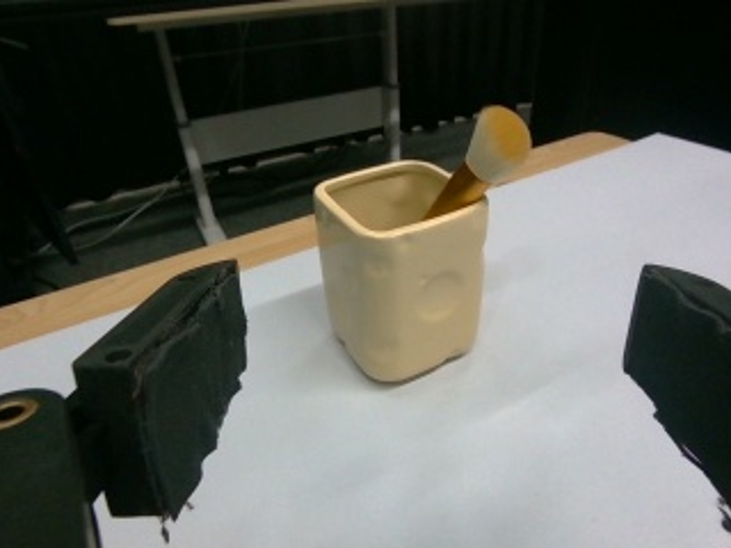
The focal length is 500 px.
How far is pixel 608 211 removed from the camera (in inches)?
18.89

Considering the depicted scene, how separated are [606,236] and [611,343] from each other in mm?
151

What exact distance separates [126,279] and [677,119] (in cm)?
132.5

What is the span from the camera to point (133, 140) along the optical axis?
1.987 m

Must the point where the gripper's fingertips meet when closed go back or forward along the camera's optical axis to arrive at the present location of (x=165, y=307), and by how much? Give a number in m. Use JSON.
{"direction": "back", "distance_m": 0.030}

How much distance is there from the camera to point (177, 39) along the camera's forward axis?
5.646ft

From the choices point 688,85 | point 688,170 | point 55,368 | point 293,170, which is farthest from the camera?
point 293,170

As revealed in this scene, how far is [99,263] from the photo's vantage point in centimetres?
169.2

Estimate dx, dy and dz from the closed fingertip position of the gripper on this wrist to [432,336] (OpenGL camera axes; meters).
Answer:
(0.025, -0.030, -0.183)

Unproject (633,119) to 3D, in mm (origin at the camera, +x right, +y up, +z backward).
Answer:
(759, 437, -1359)

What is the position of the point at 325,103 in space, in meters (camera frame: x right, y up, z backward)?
(-0.141, 0.608, -1.779)

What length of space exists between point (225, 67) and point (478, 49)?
126.7 centimetres

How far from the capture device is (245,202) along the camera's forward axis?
1999 millimetres

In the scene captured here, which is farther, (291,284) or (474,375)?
(291,284)

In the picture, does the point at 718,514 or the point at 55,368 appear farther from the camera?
the point at 55,368

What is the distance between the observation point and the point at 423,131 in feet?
8.257

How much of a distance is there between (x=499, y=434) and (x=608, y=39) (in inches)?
56.87

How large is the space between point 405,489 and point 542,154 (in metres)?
0.541

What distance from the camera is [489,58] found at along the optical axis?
8.149 ft

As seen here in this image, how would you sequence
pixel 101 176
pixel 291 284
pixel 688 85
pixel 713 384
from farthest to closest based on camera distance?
pixel 101 176
pixel 688 85
pixel 291 284
pixel 713 384

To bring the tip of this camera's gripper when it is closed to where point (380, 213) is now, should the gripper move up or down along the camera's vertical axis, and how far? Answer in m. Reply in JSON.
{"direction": "up", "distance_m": 0.048}

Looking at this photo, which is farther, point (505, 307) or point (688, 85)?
point (688, 85)

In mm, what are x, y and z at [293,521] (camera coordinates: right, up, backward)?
(-35, -121, -243)

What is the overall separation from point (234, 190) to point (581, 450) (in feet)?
6.542

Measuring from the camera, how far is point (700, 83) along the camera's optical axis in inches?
44.58

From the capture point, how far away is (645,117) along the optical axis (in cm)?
131.6

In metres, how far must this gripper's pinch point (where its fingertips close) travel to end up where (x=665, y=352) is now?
0.047
